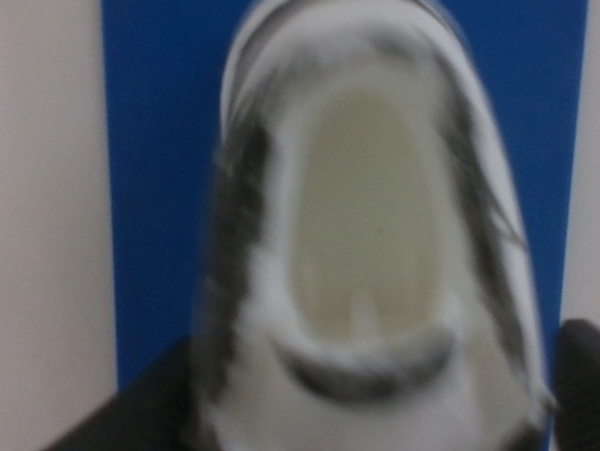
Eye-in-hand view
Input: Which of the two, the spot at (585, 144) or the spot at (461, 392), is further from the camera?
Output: spot at (585, 144)
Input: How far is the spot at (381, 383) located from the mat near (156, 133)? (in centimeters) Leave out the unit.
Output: 7.5
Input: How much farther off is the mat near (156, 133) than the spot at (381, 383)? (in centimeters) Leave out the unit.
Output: 4.9
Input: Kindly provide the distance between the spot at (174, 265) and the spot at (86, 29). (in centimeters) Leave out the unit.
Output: 5.0
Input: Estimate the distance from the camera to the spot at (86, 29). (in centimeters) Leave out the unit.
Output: 13.9
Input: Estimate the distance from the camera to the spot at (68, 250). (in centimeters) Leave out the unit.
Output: 14.8
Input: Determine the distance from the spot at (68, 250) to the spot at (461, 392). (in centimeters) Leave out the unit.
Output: 8.9
